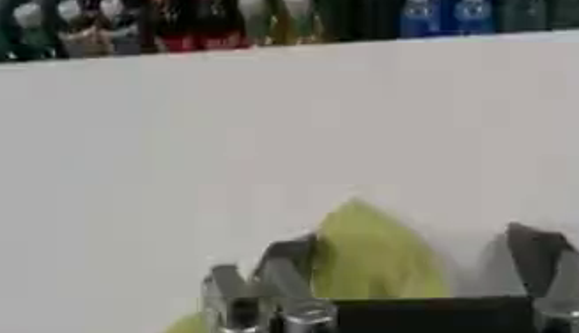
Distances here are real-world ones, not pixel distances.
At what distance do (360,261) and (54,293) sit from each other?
11.5 centimetres

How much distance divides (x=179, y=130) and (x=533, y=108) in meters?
0.17

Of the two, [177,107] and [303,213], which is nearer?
[303,213]

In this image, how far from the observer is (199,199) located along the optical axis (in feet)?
0.88

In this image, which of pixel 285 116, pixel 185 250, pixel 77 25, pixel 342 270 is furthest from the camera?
pixel 77 25

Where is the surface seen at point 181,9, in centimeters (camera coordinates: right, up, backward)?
(-16.0, 23.8, -92.0)

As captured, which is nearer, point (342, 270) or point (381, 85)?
point (342, 270)

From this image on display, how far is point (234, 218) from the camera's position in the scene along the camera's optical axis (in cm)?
25.3

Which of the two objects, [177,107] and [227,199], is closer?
[227,199]

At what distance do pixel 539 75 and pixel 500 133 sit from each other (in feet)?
0.17

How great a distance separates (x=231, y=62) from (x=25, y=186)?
0.390ft

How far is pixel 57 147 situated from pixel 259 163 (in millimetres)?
105

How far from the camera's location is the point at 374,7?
780mm

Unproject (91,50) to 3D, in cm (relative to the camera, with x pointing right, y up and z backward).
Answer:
(-29.7, 17.9, -95.8)

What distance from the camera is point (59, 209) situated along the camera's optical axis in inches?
10.96

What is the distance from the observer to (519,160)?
9.60 inches

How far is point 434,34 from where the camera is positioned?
2.685 ft

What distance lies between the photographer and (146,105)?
1.072ft

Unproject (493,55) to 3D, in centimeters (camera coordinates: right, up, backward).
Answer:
(11.0, 6.0, -30.3)

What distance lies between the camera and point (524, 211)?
8.80 inches

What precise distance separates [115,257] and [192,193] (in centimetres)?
4.0

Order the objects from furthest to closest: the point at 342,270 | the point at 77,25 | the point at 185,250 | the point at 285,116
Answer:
the point at 77,25 > the point at 285,116 > the point at 185,250 > the point at 342,270

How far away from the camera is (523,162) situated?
0.799 ft
